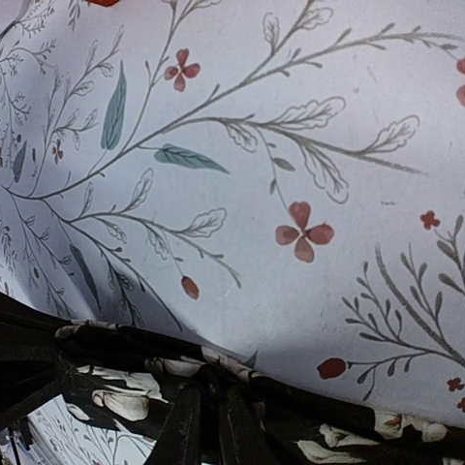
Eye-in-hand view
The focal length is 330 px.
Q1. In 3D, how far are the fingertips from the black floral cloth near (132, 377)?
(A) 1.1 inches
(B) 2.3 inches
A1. A

